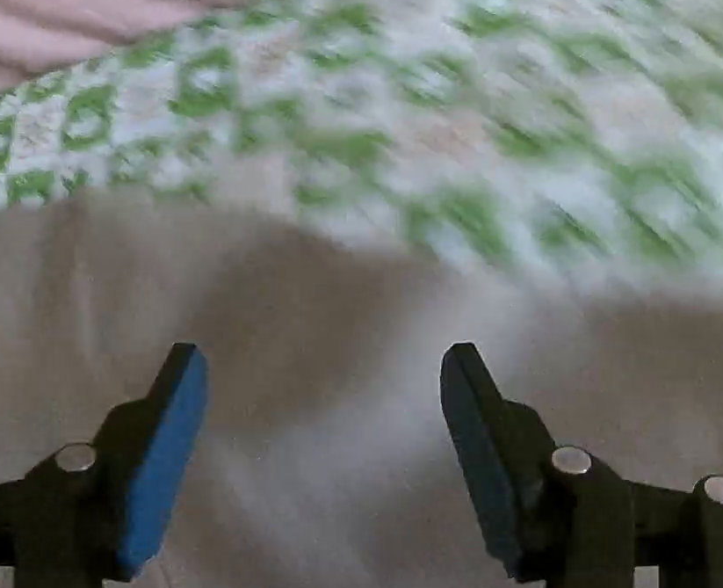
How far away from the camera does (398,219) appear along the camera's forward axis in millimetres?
197

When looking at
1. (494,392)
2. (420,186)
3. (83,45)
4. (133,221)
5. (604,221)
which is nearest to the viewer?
(494,392)

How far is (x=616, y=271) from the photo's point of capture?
0.170 m

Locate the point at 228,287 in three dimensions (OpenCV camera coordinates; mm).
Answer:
(-50, -2, 201)

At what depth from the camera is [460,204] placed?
19.4 cm

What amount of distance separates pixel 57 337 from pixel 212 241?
0.087 metres

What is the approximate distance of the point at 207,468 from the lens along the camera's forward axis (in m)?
0.179

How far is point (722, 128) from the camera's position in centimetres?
17.6

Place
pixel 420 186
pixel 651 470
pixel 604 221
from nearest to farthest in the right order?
1. pixel 651 470
2. pixel 604 221
3. pixel 420 186

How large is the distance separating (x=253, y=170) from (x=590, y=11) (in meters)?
0.183

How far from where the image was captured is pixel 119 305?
0.680 ft

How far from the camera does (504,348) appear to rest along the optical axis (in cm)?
17.3

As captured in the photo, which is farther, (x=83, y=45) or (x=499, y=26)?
(x=83, y=45)

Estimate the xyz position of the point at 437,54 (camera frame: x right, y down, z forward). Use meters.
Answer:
(0.038, -0.112, 0.239)

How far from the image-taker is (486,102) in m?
0.214

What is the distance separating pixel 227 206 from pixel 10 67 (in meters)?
0.252

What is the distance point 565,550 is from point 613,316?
115mm

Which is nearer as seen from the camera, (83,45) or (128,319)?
(128,319)

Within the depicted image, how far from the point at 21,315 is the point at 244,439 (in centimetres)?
14.0

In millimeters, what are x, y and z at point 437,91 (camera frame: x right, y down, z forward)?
(34, -88, 226)

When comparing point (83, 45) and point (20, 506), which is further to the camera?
point (83, 45)

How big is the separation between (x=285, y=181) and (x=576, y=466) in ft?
0.547

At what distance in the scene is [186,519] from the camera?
6.78 inches
